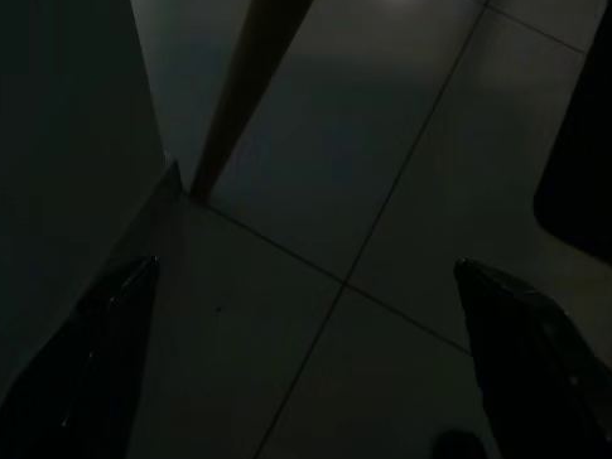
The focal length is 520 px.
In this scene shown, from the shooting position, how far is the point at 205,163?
25.33 inches

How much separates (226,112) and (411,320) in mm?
392

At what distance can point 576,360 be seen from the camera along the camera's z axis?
77 mm

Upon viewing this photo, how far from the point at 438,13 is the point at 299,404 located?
27.10 inches

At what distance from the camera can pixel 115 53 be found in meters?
0.394

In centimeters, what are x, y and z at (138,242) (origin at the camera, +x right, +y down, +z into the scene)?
(-22.3, 1.8, 67.2)

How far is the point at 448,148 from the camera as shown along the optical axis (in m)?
0.828

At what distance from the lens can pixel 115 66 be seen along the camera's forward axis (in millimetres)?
404

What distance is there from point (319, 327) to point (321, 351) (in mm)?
32

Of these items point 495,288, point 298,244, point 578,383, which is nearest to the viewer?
point 578,383

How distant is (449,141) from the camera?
0.831 m

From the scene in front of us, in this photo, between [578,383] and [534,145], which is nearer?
[578,383]

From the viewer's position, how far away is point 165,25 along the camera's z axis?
2.613 feet

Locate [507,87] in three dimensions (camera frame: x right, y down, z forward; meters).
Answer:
(0.338, -0.238, 0.869)

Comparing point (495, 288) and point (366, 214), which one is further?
point (366, 214)

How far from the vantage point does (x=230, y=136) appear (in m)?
0.574

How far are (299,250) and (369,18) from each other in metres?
0.433

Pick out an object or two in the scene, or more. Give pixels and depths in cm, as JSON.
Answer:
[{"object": "table leg", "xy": [268, 40], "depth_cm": 42.1}]
